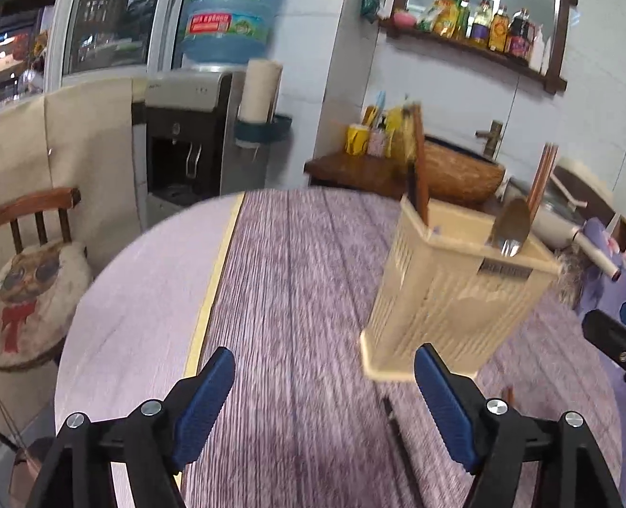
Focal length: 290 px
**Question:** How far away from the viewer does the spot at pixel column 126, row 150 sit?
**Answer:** The depth is 28.8 inches.

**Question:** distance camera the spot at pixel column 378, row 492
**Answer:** Roughly 6.1 inches from the viewpoint.

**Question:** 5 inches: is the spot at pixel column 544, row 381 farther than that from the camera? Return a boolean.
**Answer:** true

